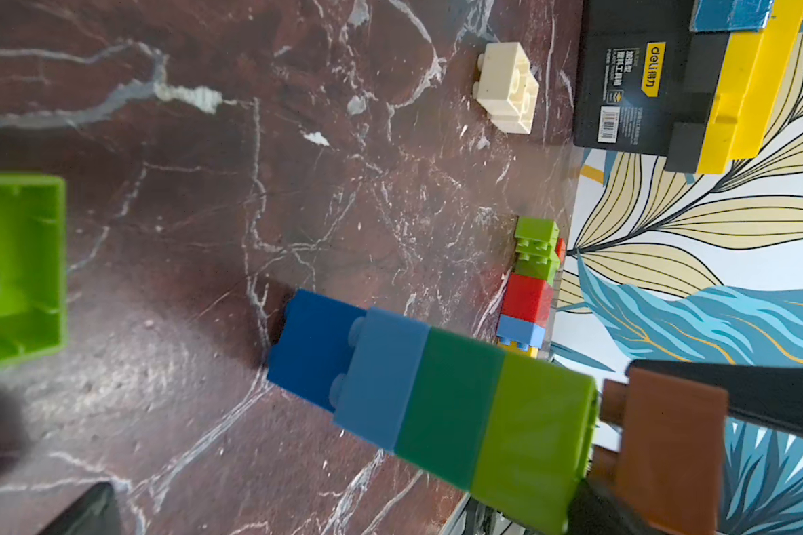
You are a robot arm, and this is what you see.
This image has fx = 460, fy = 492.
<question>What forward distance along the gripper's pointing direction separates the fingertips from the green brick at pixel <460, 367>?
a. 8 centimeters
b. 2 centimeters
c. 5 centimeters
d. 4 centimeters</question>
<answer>b</answer>
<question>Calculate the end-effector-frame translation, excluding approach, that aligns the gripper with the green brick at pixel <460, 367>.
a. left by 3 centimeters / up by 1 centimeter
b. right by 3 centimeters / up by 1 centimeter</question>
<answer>b</answer>
